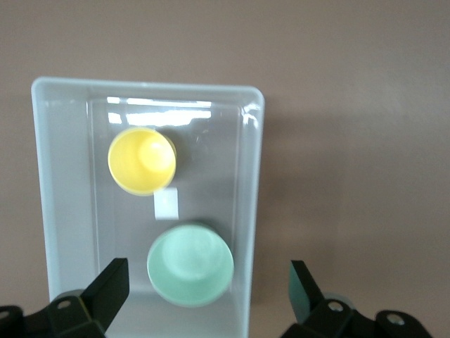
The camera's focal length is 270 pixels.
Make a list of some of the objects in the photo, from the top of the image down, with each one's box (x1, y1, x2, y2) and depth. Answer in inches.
1. white plastic tray: [32, 77, 264, 338], 15.6 in
2. yellow cup: [108, 127, 176, 196], 15.6 in
3. green cup: [147, 223, 234, 307], 17.0 in

